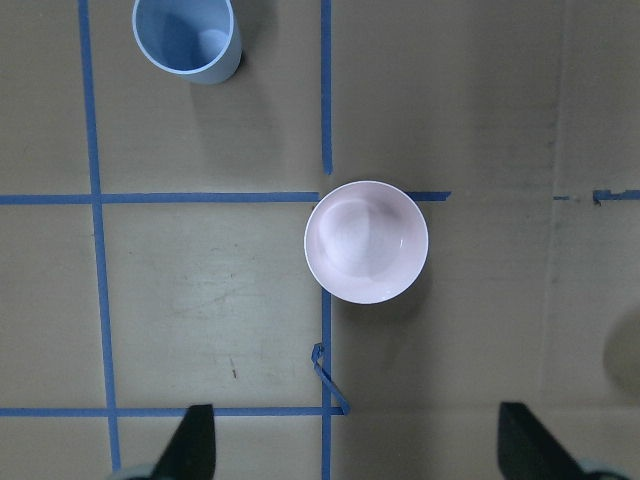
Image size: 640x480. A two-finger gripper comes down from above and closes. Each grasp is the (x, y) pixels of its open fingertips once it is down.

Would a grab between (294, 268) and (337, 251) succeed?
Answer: Yes

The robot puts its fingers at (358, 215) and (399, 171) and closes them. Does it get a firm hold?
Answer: Yes

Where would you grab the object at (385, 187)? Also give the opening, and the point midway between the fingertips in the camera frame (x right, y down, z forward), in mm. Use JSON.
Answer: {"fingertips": [[384, 227], [424, 204]], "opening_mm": 46, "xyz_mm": [81, -24, 468]}

